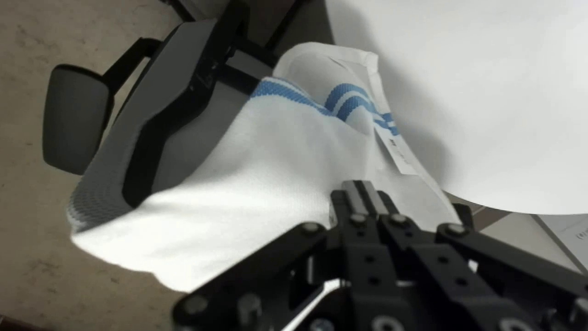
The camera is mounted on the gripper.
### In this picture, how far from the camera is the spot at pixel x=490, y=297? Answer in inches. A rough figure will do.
About 3 in

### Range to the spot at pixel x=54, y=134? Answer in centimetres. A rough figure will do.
About 66 cm

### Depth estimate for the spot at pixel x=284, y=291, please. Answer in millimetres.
About 105 mm

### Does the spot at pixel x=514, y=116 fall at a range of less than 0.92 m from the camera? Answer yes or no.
Yes

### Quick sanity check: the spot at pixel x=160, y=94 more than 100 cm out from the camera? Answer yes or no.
No

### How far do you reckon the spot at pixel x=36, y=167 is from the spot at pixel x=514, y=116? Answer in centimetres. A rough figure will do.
About 173 cm

